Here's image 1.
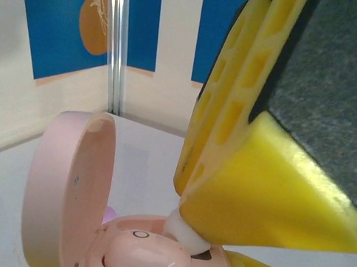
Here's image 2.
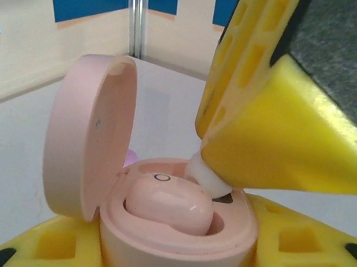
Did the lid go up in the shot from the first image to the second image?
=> Yes.
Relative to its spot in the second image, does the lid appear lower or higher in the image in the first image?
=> Lower.
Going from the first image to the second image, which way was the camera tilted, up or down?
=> Down.
